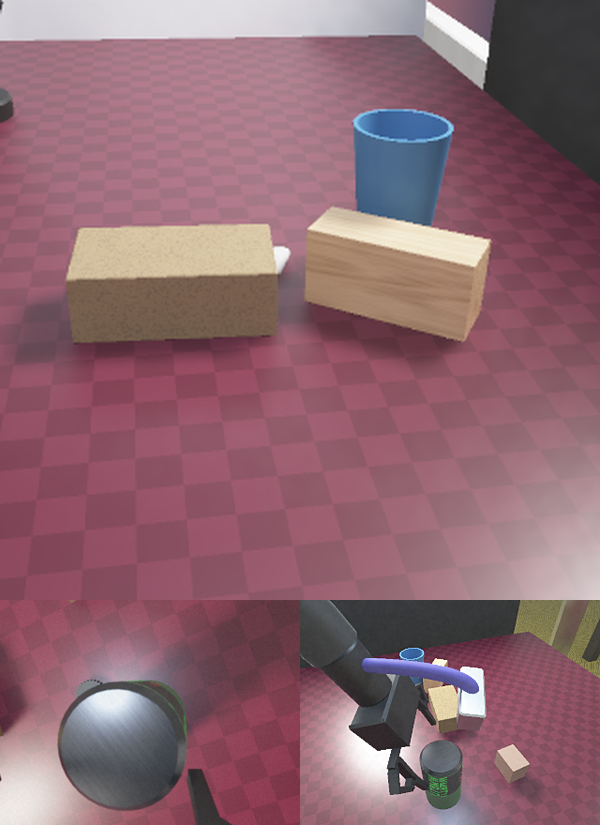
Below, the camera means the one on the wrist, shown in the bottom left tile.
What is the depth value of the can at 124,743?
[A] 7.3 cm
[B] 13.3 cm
[B]
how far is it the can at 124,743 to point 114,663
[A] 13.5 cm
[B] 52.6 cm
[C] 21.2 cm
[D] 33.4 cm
[A]
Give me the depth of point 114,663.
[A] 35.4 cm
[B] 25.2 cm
[B]
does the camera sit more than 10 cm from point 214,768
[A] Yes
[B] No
[A]
